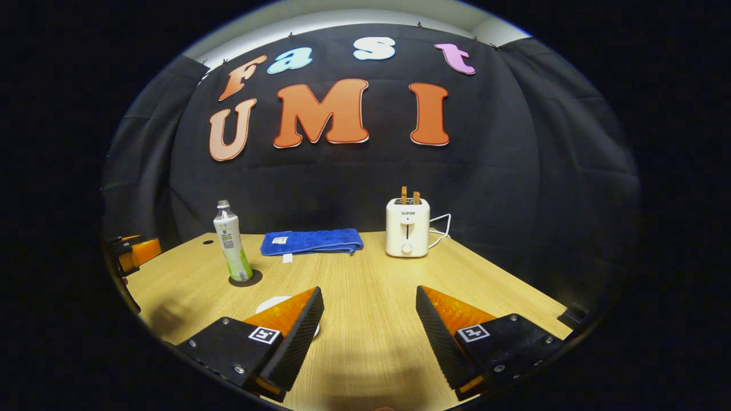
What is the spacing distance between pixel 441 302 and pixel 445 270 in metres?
0.377

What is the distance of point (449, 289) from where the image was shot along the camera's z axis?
343mm

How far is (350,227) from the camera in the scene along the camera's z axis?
787 mm

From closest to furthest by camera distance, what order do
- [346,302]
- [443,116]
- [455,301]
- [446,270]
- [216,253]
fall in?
[455,301] → [346,302] → [446,270] → [216,253] → [443,116]

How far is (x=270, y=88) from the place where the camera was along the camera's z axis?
1.886ft

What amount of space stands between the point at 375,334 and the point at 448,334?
0.733 ft

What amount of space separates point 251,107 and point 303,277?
841mm

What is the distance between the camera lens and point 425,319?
0.104 meters

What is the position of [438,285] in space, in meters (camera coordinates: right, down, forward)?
(0.168, 0.197, 0.366)

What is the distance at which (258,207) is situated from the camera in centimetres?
71.4

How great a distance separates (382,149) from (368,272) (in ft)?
1.745

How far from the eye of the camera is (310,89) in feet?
1.954

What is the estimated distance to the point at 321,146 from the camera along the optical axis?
0.677m

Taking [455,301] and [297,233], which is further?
[297,233]

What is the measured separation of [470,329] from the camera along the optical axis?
64mm

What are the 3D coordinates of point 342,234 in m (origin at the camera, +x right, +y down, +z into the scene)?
(-0.084, 0.101, 0.659)

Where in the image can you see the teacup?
(269, 305)

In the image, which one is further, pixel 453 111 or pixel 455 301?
pixel 453 111
